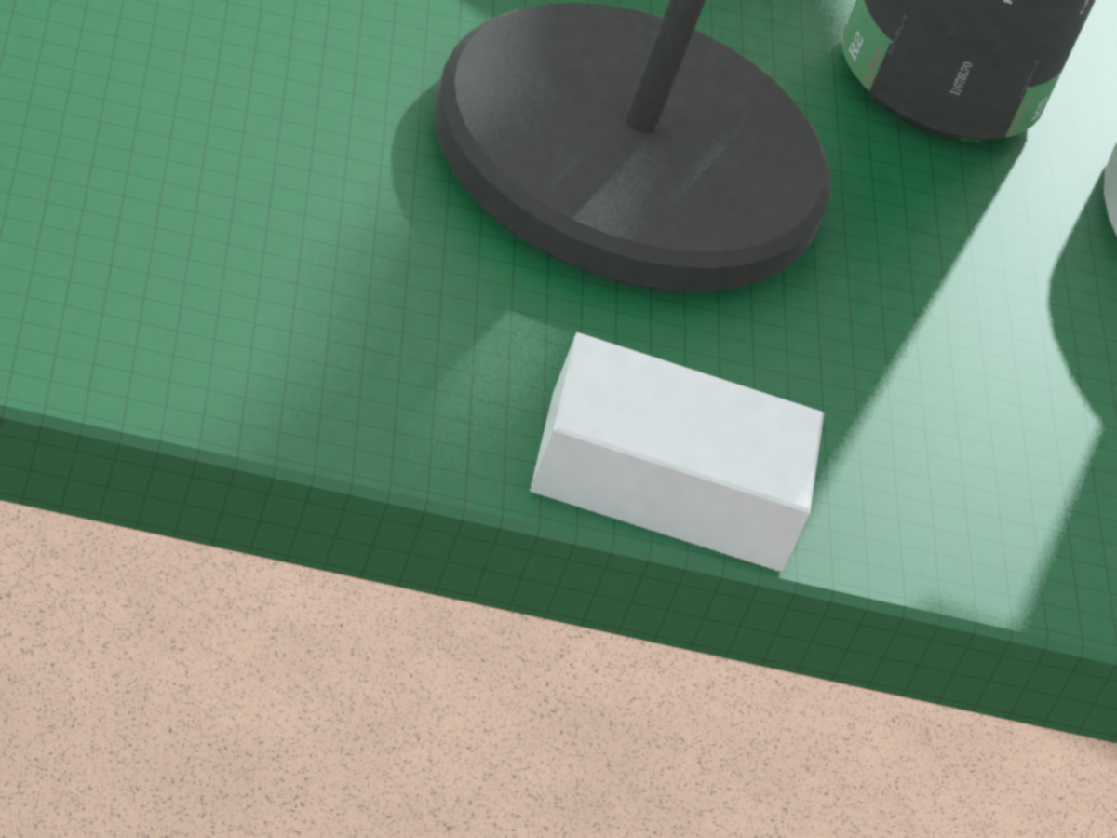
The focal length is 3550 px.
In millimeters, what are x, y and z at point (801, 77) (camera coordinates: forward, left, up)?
(1011, -69, 97)

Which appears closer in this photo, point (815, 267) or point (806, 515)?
point (806, 515)

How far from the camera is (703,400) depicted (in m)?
0.858

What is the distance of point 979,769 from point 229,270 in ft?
4.596

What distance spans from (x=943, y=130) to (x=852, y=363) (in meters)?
0.108

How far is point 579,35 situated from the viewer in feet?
3.182

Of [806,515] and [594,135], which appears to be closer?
[806,515]

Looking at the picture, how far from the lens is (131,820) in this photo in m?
1.988

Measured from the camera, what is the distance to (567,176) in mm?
922

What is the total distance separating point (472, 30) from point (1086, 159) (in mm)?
188

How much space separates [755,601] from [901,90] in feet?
0.664

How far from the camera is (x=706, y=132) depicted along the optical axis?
3.129 feet

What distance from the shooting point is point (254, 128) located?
0.923 m

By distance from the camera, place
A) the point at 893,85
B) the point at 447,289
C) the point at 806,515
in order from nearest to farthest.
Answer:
the point at 806,515
the point at 447,289
the point at 893,85

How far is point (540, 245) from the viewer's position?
3.000 feet

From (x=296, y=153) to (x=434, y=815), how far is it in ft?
3.852

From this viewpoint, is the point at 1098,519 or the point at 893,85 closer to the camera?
the point at 1098,519

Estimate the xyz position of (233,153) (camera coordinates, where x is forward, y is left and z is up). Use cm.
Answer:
(91.3, 8.4, 6.8)

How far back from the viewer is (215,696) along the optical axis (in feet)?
6.807

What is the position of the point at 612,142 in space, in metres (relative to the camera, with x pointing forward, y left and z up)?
(0.938, -0.014, 0.073)

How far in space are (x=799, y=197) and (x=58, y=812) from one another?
112.4 cm

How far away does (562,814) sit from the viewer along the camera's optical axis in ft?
6.839

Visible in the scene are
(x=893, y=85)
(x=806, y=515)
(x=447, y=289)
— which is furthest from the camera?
(x=893, y=85)
